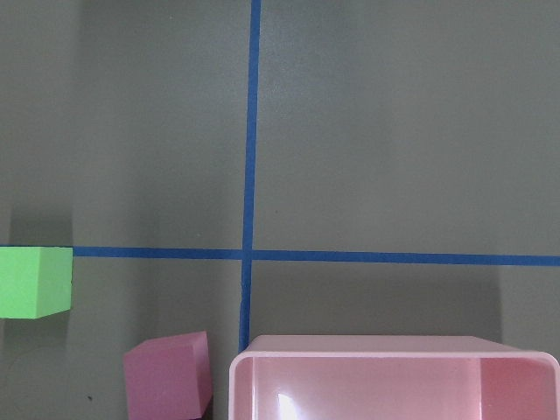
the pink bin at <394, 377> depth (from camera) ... 0.397m.
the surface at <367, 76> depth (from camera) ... 0.426m.
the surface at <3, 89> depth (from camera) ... 0.423m.
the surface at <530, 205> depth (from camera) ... 0.414m.
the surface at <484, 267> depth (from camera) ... 0.409m.
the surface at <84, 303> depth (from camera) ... 0.404m.
